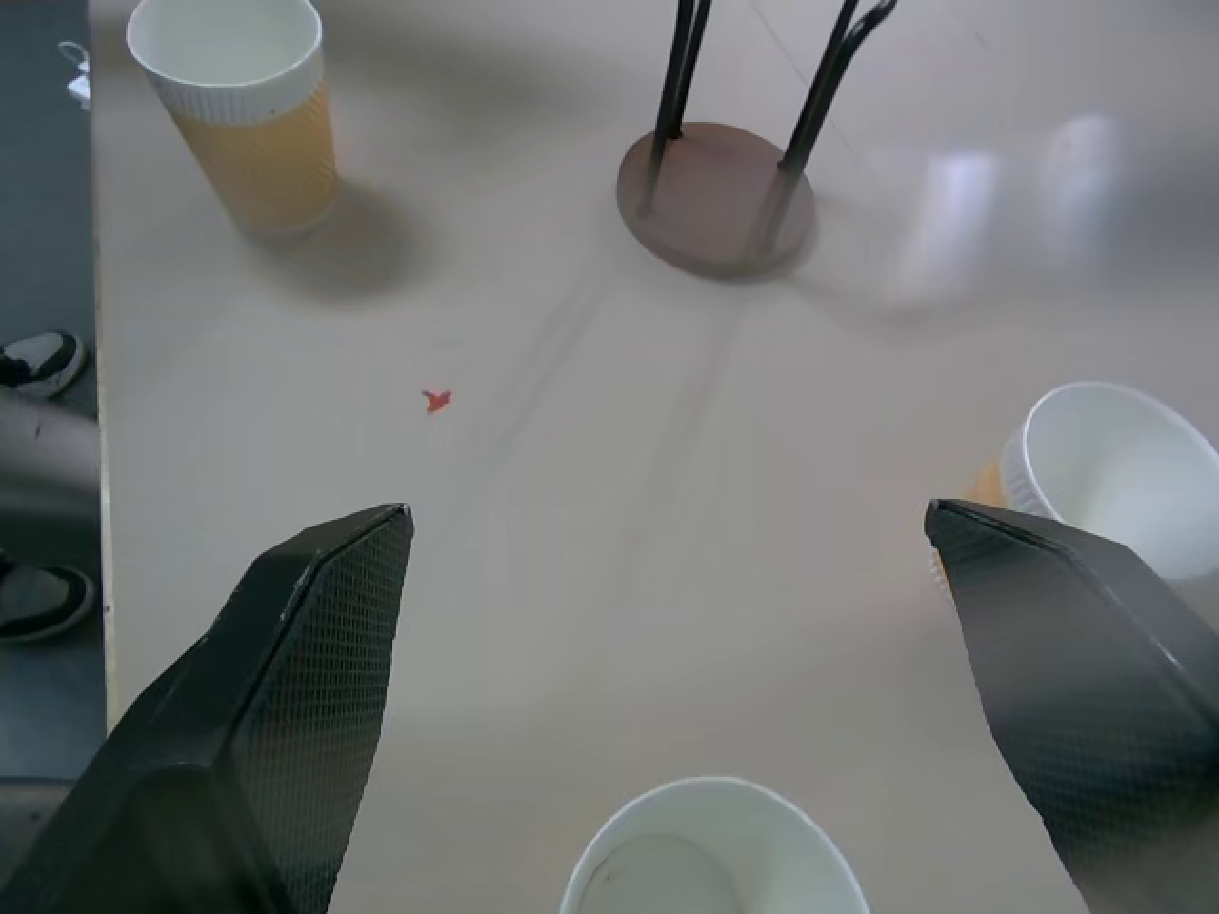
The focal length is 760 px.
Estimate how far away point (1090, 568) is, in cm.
7.2
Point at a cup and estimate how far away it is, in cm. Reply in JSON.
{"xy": [259, 105], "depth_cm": 29.0}
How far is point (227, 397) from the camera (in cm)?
30.9
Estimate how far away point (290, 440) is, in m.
0.30
